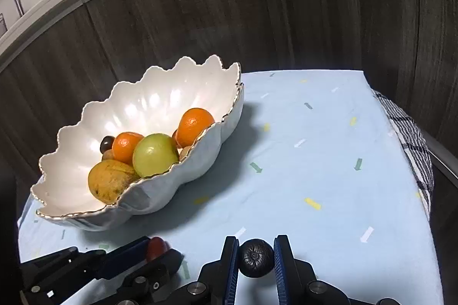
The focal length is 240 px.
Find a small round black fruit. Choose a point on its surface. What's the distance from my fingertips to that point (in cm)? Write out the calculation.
Where the fingertips would meet: pixel (257, 245), depth ≈ 12.9 cm
Small round black fruit: pixel (255, 255), depth ≈ 11.4 cm
Ahead = object depth - fingertip depth = 11.4 - 12.9 = -1.5 cm
Right of the fingertips ≈ -0.1 cm
Down from the fingertips ≈ 0.0 cm
Straight-line distance = √(ahead² + right² + down²) = √((-1.5)² + (-0.1)² + 0.0²) = 1.5 cm
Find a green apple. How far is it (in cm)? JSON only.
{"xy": [155, 153], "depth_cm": 19.6}
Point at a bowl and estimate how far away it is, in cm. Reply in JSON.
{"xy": [152, 104], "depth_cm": 32.7}
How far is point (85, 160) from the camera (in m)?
0.276
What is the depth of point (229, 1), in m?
0.420
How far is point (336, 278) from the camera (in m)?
0.137
